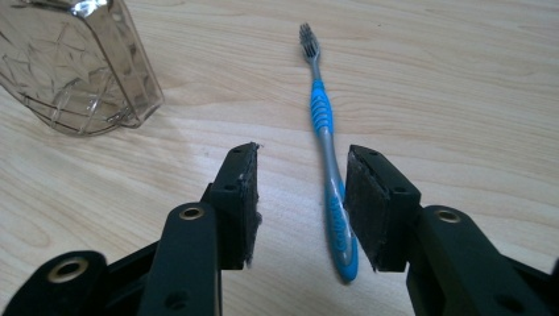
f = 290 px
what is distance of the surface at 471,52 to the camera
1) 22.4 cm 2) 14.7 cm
1) 22.4 cm
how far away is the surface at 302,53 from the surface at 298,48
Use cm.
0.9 cm
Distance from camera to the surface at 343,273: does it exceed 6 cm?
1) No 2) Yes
2) Yes
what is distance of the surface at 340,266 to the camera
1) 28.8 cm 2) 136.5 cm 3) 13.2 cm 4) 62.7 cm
3) 13.2 cm
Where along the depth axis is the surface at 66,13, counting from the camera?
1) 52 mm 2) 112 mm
2) 112 mm
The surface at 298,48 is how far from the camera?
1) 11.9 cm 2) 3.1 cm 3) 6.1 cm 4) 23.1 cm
4) 23.1 cm
